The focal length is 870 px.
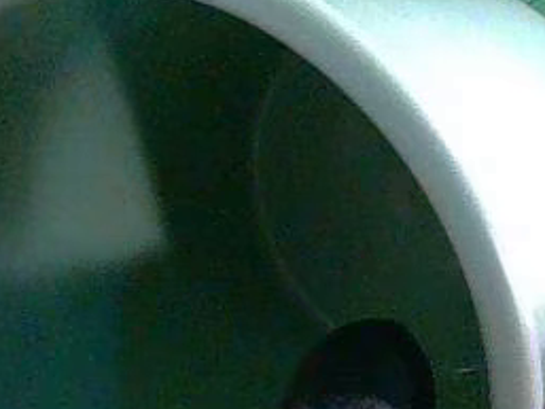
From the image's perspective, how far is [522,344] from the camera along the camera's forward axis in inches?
3.05

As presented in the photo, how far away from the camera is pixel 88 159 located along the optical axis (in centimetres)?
13.3

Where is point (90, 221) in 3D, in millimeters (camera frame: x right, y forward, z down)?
(-27, 139, 3)

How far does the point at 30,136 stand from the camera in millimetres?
119

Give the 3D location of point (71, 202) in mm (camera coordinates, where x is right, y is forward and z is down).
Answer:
(-29, 134, 0)

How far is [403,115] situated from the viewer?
0.077 m

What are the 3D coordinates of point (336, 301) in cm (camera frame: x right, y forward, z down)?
(1.2, 16.4, 1.9)

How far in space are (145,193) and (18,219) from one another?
2.8cm

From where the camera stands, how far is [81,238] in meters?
0.138

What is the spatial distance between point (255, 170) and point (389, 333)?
0.259 ft

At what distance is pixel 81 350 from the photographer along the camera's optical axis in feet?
0.444

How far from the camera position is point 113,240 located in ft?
0.477

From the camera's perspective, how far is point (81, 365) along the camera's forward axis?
13.4cm

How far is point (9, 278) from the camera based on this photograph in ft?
0.406
